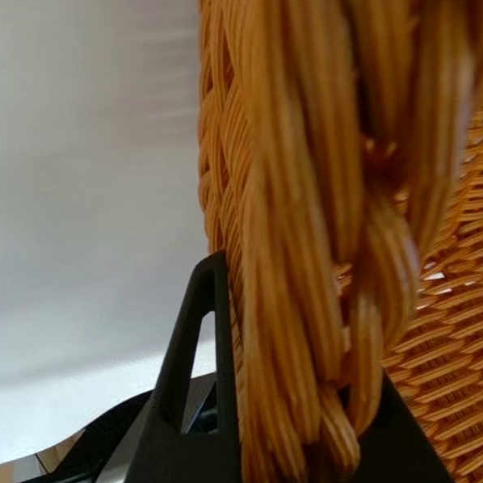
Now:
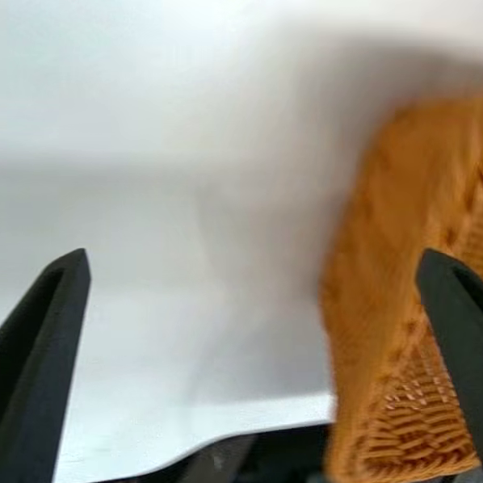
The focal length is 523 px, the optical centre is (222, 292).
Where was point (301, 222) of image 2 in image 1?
[110, 70]
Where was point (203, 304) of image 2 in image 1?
out of view
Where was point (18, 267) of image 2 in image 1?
out of view
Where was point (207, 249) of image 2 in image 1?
out of view
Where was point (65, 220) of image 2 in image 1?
out of view
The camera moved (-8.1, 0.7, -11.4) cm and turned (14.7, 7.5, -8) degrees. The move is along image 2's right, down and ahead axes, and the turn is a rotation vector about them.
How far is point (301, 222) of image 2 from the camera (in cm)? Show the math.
Match in image 1: (110, 70)
Lens distortion: small
Corrected for the turn = (110, 70) rotated by (-14.7, -7.5, 8) degrees = (69, 194)
Shift in x = 69 − 301 = -232 px
Pixels from centre = 69 − 222 = -153 px
Depth = (focal length × move right − pixels from centre × move ahead) / shift = (523 × (-8.1) − (-153) × (-11.4)) / (-232) = (-4236.3 − 1744.2) / (-232) = -5980.5 / (-232) = 25.8 cm
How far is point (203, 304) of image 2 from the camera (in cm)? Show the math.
Match in image 1: out of view, so can't triangulate
Depth by eye ≈ 26.3 cm
